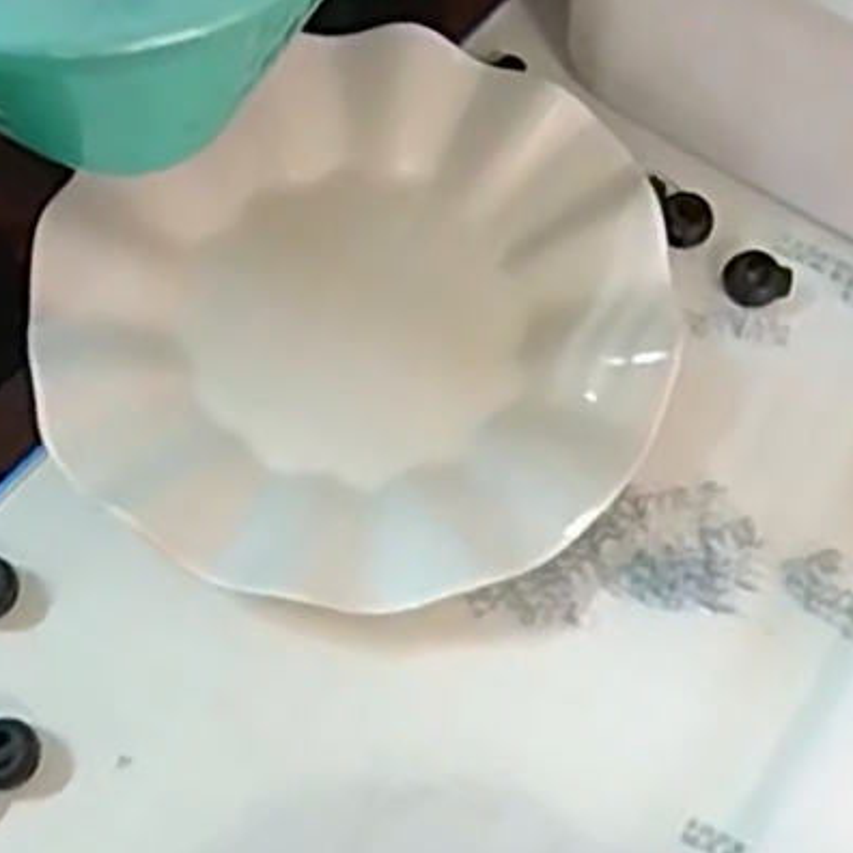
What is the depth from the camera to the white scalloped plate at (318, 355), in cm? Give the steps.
Opposite edges: (30, 326), (685, 326)
Actual span across the view ≈ 19.2 cm
Span in the image = 685 − 30 = 655 px
Focal length ≈ 1420 px
Depth = focal length × actual span ÷ span in the image = 1420 × 19.2 ÷ 655 = 41.6 cm
